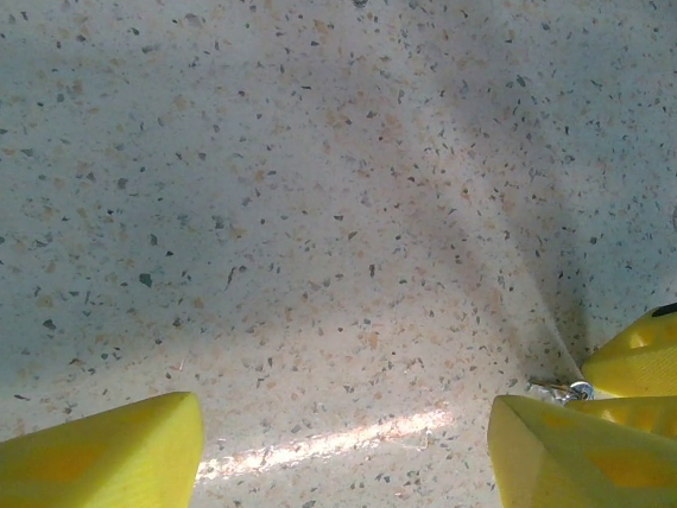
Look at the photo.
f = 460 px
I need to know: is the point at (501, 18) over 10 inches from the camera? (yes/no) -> no
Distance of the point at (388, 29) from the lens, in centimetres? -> I'd say 16.0 centimetres.
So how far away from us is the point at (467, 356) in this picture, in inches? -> Around 7.0 inches.
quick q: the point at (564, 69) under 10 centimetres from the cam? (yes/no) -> no
